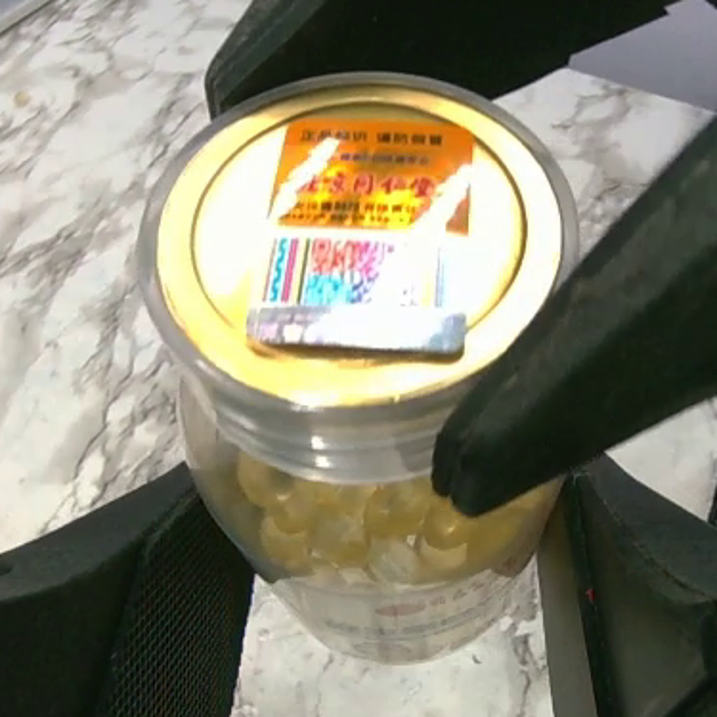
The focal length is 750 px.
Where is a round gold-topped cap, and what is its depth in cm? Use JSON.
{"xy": [215, 222], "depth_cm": 6.5}
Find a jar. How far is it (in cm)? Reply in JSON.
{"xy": [360, 234], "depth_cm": 6.4}
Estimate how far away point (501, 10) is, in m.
0.091
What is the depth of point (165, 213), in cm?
6.6
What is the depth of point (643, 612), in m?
0.070
